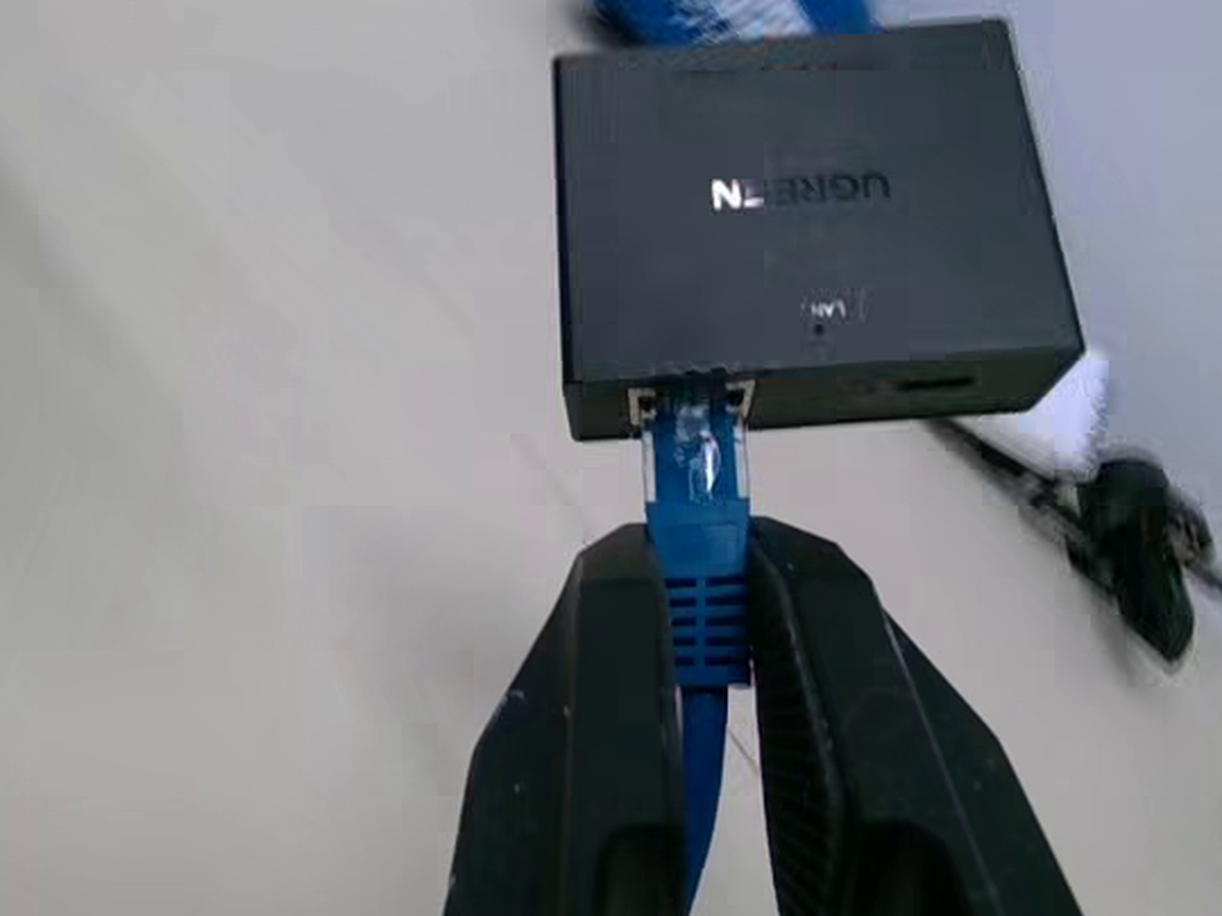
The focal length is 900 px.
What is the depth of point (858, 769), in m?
0.061
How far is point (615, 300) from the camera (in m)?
0.098
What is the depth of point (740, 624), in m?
0.091
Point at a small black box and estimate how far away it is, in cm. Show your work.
Location: (812, 218)
Edge pixels: (560, 252), (1050, 212)
Size in the image = sqrt((1050 - 560)^2 + (252 - 212)^2) = 492 px
Real size ≈ 5.5 cm
Distance = focal length * real size / size in the image = 900 * 5.5 / 492 = 10.1 cm
